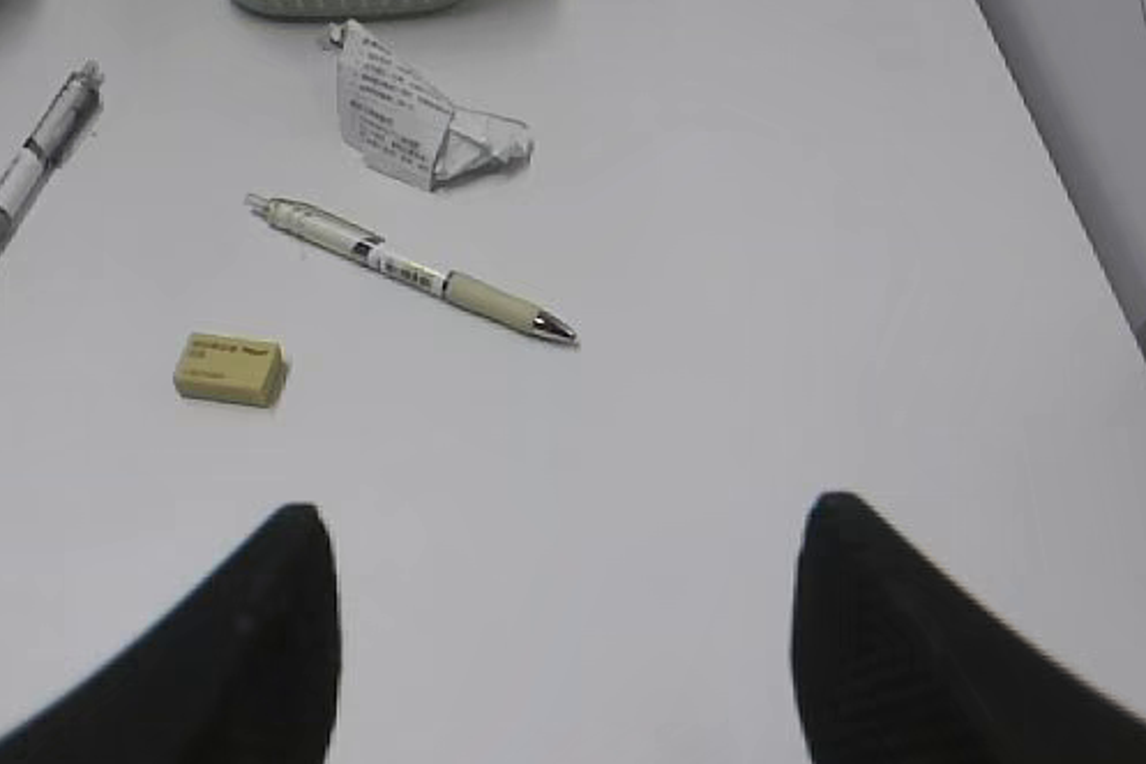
Which way should the eraser slide to reach the nearer side edge of the photo, right or left? Answer: left
Would tapping the eraser from the left move it closer to the middle of the image? Answer: yes
